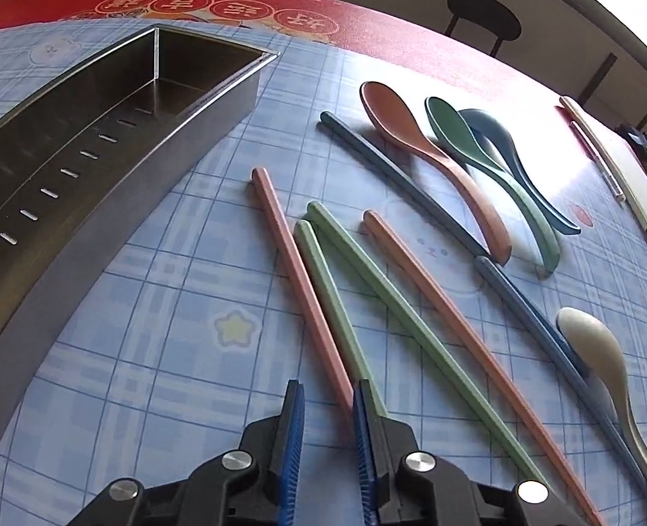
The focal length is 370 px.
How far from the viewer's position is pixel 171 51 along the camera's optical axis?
0.665 ft

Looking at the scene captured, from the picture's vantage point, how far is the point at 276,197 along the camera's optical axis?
0.566 ft

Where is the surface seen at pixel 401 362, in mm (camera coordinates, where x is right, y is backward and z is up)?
(32, -146, -40)

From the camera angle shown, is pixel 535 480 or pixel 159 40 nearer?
pixel 535 480

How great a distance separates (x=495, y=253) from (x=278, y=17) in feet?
1.08

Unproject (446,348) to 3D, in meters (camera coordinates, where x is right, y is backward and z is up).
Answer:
(0.055, -0.156, -0.037)

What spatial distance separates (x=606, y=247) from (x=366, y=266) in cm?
24.0

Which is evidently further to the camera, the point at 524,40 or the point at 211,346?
the point at 524,40

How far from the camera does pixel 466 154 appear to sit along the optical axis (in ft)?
0.77

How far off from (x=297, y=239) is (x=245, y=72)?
91mm

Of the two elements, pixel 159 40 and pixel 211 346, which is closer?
pixel 211 346

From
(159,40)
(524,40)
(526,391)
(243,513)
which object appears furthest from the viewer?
(524,40)

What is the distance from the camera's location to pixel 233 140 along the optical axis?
19.9 cm

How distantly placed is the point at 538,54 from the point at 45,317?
146.3 centimetres

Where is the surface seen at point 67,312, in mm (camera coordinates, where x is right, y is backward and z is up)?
(-97, -116, -17)

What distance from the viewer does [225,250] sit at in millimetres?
156

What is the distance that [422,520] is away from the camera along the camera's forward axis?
0.06 meters

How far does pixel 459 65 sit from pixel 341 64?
18.7 centimetres

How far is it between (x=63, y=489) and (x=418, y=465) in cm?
11.5

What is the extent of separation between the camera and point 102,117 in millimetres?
187

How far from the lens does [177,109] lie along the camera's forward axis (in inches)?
8.02

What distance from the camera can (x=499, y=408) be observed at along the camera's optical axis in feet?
0.47

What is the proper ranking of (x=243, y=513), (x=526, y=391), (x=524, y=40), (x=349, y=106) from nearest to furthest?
(x=243, y=513) → (x=526, y=391) → (x=349, y=106) → (x=524, y=40)
